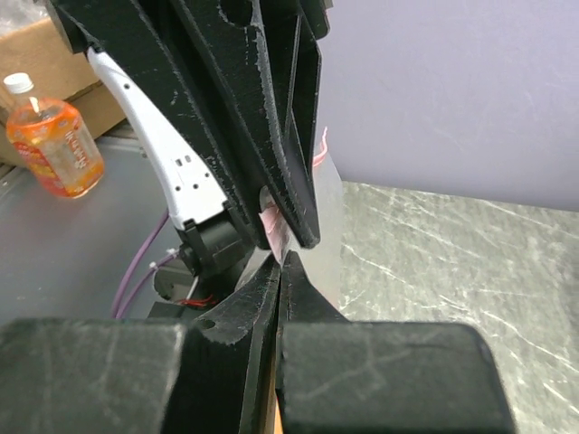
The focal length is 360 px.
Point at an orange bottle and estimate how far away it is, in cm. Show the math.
Position in the image: (54, 149)
Edge pixels: (20, 153), (78, 112)
Span in the image = sqrt((78 - 20)**2 + (153 - 112)**2) = 71 px
Physical span ~ 10.9 cm
Depth = focal length * physical span / span in the image = 360 * 10.9 / 71 = 55.3 cm
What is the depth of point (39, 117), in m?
0.54
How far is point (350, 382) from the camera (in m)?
0.03
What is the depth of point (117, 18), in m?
0.09
